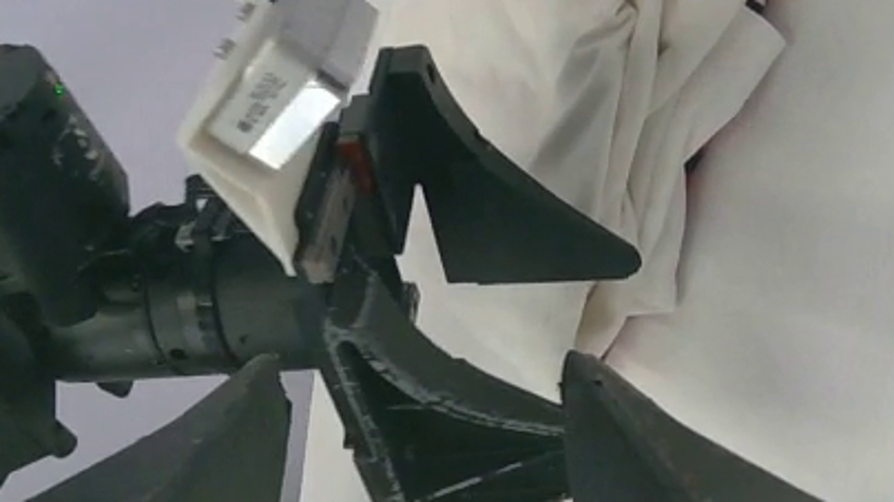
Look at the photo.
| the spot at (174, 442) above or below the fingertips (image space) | below |
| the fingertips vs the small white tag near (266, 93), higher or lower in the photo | lower |
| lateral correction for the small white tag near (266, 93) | left |
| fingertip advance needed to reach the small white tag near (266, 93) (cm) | 8.8 |
